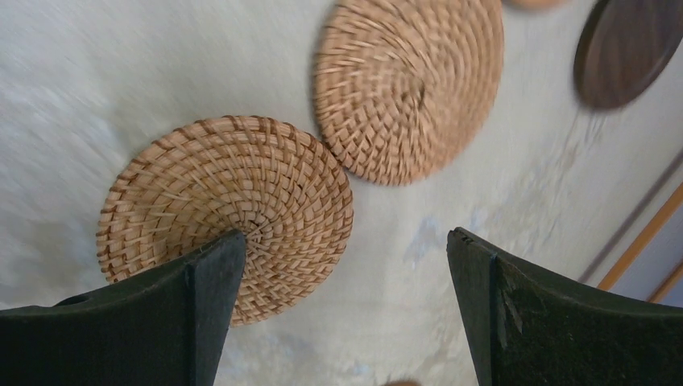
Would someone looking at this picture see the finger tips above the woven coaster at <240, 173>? no
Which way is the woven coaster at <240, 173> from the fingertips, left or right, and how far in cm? left by 4.1 cm
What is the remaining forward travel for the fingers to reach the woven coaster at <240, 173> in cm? around 1.3 cm
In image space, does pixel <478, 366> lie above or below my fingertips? below
